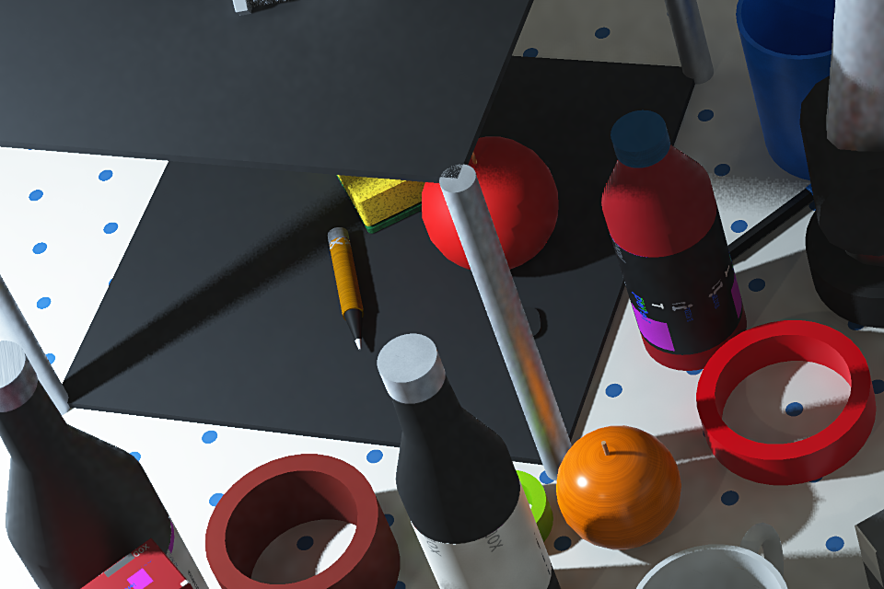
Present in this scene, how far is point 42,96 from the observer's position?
1.543m

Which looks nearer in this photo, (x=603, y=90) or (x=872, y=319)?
(x=872, y=319)

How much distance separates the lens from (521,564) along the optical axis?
1.482 meters

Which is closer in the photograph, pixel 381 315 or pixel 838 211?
pixel 838 211

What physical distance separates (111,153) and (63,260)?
32.0cm

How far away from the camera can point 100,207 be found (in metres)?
1.836

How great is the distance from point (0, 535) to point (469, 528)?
1.195ft

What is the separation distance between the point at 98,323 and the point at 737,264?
1.302 feet

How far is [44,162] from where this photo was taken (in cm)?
187.6

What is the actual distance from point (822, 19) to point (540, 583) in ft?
1.369

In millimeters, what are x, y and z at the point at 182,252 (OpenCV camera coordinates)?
(-162, -26, 1785)

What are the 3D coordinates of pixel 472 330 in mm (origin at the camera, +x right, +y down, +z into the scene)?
(18, 21, 1686)

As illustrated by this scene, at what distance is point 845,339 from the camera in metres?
1.591

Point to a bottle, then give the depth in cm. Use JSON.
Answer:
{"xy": [459, 480], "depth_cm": 142.4}

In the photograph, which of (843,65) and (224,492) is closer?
(843,65)

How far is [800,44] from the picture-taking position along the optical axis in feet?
5.657

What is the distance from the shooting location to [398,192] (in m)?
1.740

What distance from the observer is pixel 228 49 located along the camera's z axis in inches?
60.27
